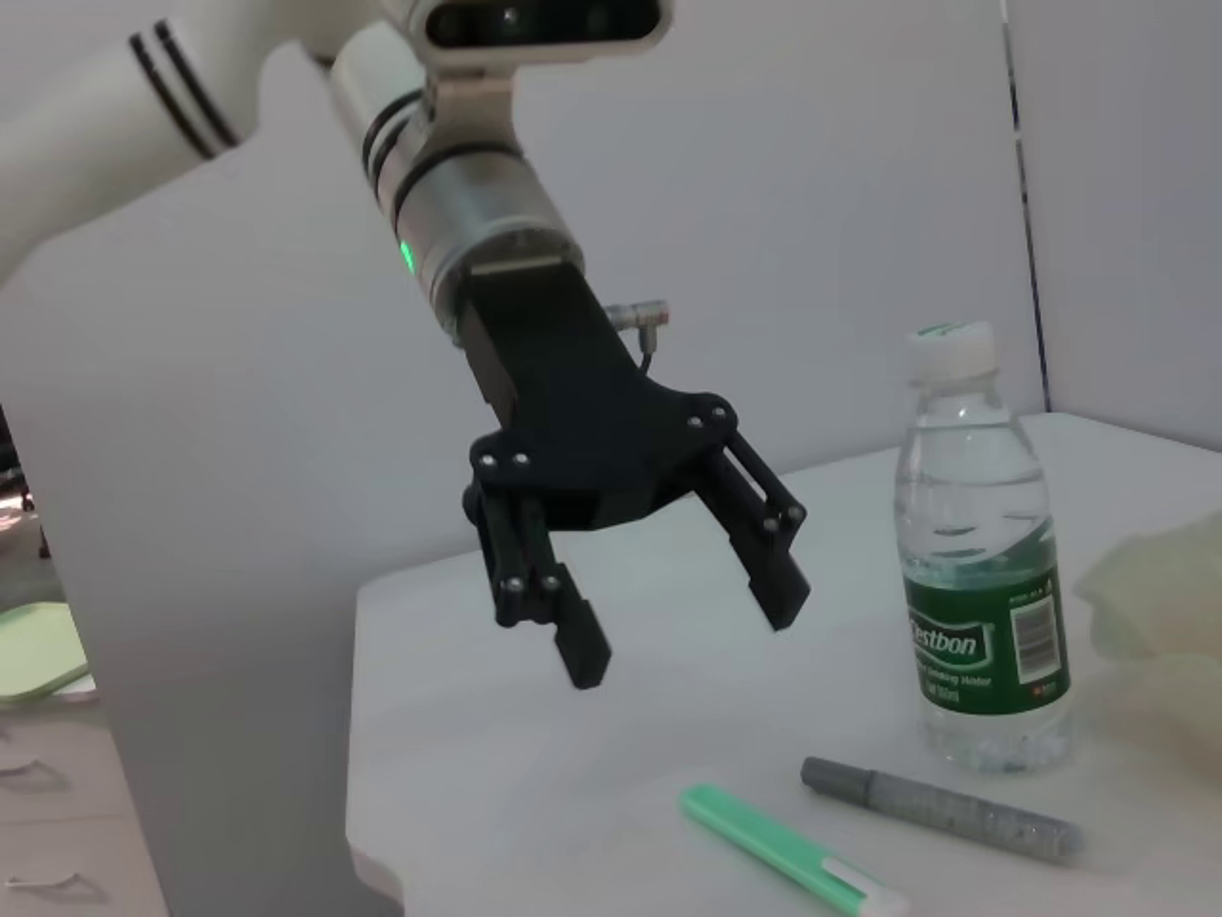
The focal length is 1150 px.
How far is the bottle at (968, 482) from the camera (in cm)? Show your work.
Real size ≈ 18.1 cm
Edges: (949, 324), (1005, 772)
Size in pixels = √((1005 − 949)² + (772 − 324)²) = 451 px
Distance = focal length × real size / size in pixels = 1150 × 18.1 / 451 = 46.2 cm
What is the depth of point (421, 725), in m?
0.617
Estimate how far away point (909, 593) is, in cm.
48.1
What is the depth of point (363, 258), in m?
0.867
